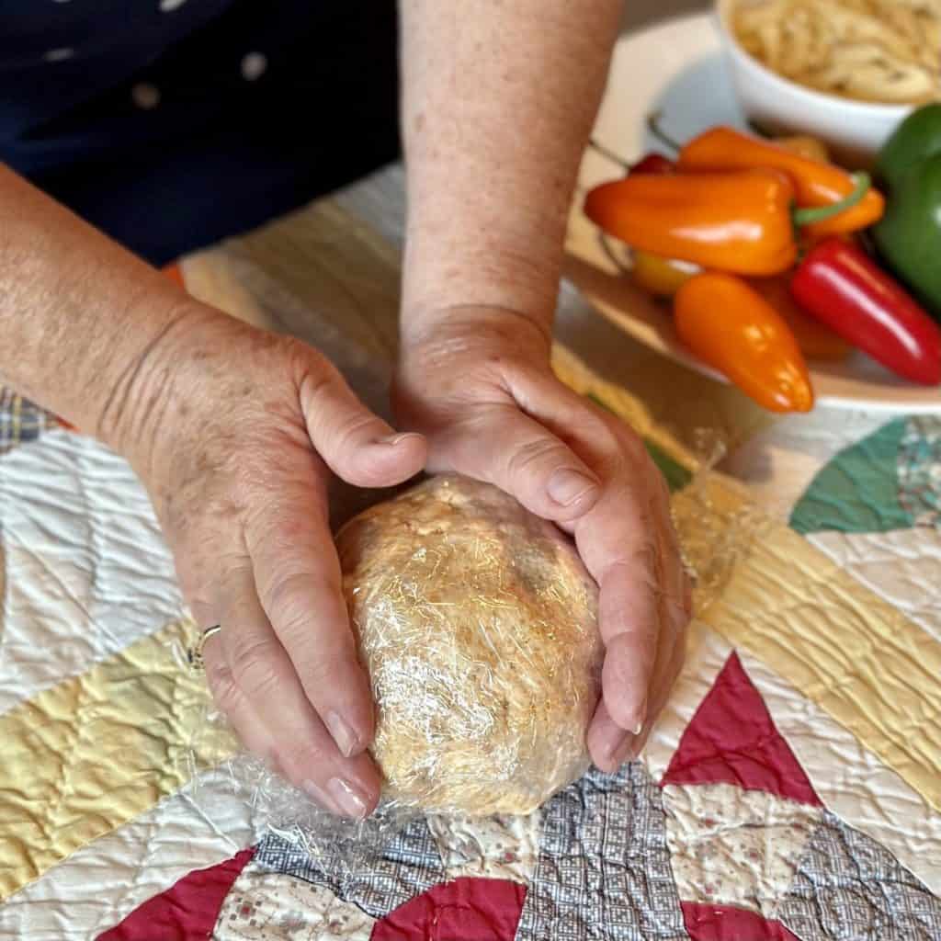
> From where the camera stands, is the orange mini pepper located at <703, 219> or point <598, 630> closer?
Point <598, 630>
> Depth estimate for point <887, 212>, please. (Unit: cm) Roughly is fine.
66 centimetres
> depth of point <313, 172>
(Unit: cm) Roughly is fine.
76 centimetres
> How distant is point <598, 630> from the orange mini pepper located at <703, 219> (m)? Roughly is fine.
0.21 metres
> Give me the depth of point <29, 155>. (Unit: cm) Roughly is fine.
66 centimetres
